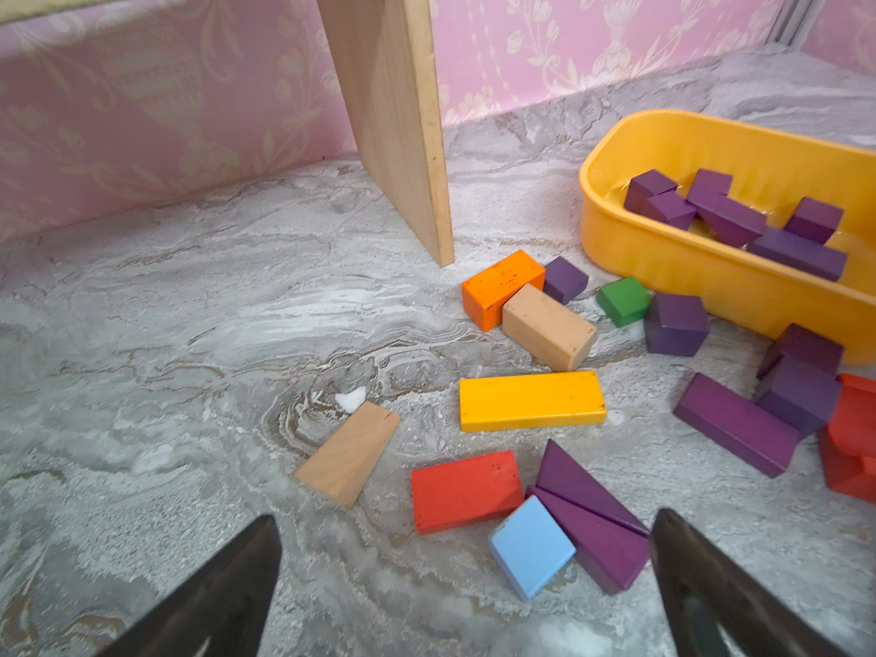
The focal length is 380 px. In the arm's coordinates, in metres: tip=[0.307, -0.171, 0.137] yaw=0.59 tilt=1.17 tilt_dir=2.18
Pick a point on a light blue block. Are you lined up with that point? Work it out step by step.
Light blue block: pixel (532, 548)
Going straight down, the gripper lands at: (475, 593)
Offset right in the picture ~ 0.027 m
Offset up in the picture ~ 0.013 m
Picture right, in the arm's axes = (cos(yaw), sin(yaw)) = (cos(0.59), sin(0.59)) = (0.831, 0.556)
Picture up, in the arm's axes = (-sin(yaw), cos(yaw)) = (-0.556, 0.831)
Move = offset right * picture right + offset up * picture up = 0.027 * (0.831, 0.556) + 0.013 * (-0.556, 0.831) = (0.015, 0.026) m
New position = tip + move = (0.307, -0.171) + (0.015, 0.026) = (0.322, -0.145) m
Length of the move = sqrt(0.015**2 + 0.026**2) = 0.030 m
Lined up (within 0.02 m)? 0.030 >= 0.02, so no
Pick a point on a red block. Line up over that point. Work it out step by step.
Red block: pixel (468, 492)
Going straight down, the gripper lands at: (475, 593)
Offset right in the picture ~ -0.003 m
Offset up in the picture ~ 0.042 m
Picture right, in the arm's axes = (cos(yaw), sin(yaw)) = (cos(0.59), sin(0.59)) = (0.831, 0.556)
Picture up, in the arm's axes = (-sin(yaw), cos(yaw)) = (-0.556, 0.831)
Move = offset right * picture right + offset up * picture up = -0.003 * (0.831, 0.556) + 0.042 * (-0.556, 0.831) = (-0.026, 0.033) m
New position = tip + move = (0.307, -0.171) + (-0.026, 0.033) = (0.281, -0.138) m
Length of the move = sqrt((-0.026)**2 + 0.033**2) = 0.042 m
Already lined up (within 0.02 m)? 0.042 >= 0.02, so no
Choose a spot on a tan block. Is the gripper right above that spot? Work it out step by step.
Tan block: pixel (547, 328)
Going straight down, the gripper lands at: (475, 593)
Offset right in the picture ~ 0.050 m
Offset up in the picture ~ 0.134 m
Picture right, in the arm's axes = (cos(yaw), sin(yaw)) = (cos(0.59), sin(0.59)) = (0.831, 0.556)
Picture up, in the arm's axes = (-sin(yaw), cos(yaw)) = (-0.556, 0.831)
Move = offset right * picture right + offset up * picture up = 0.050 * (0.831, 0.556) + 0.134 * (-0.556, 0.831) = (-0.033, 0.139) m
New position = tip + move = (0.307, -0.171) + (-0.033, 0.139) = (0.274, -0.032) m
Length of the move = sqrt((-0.033)**2 + 0.139**2) = 0.143 m
Lined up (within 0.02 m)? 0.143 >= 0.02, so no
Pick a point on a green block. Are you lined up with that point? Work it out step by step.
Green block: pixel (622, 298)
Going straight down, the gripper lands at: (475, 593)
Offset right in the picture ~ 0.113 m
Offset up in the picture ~ 0.170 m
Picture right, in the arm's axes = (cos(yaw), sin(yaw)) = (cos(0.59), sin(0.59)) = (0.831, 0.556)
Picture up, in the arm's axes = (-sin(yaw), cos(yaw)) = (-0.556, 0.831)
Move = offset right * picture right + offset up * picture up = 0.113 * (0.831, 0.556) + 0.170 * (-0.556, 0.831) = (-0.001, 0.204) m
New position = tip + move = (0.307, -0.171) + (-0.001, 0.204) = (0.306, 0.033) m
Length of the move = sqrt((-0.001)**2 + 0.204**2) = 0.204 m
Lined up (within 0.02 m)? 0.204 >= 0.02, so no
